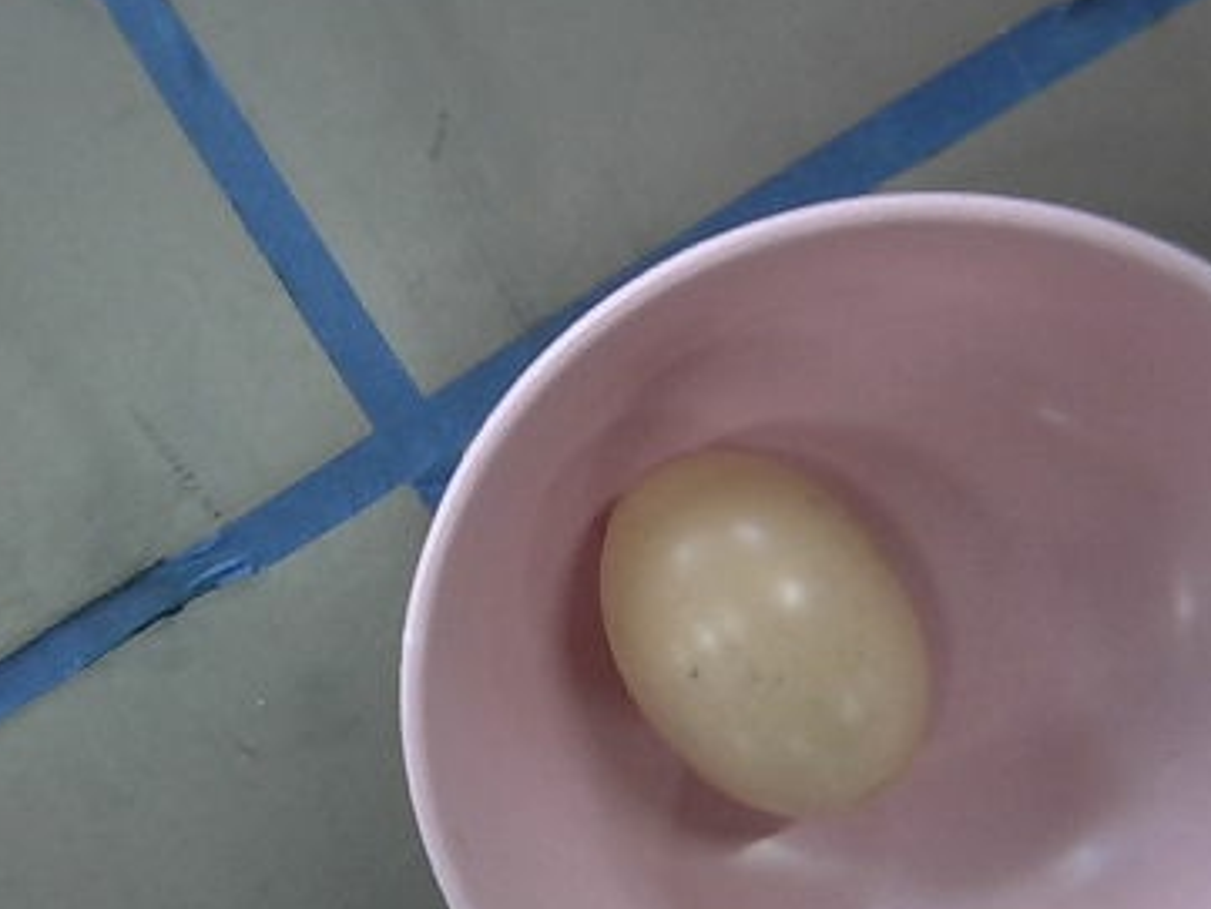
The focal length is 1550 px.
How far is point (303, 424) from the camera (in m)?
0.264
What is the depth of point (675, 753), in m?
0.256
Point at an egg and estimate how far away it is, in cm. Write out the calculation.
Pixel: (763, 635)
Endpoints: (632, 488), (897, 777)
Size in pixels = √((897 - 632)² + (777 - 488)²) = 392 px
Physical size ≈ 5.8 cm
Distance from the camera = focal length × physical size / size in pixels = 1550 × 5.8 / 392 = 22.9 cm
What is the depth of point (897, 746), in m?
0.227
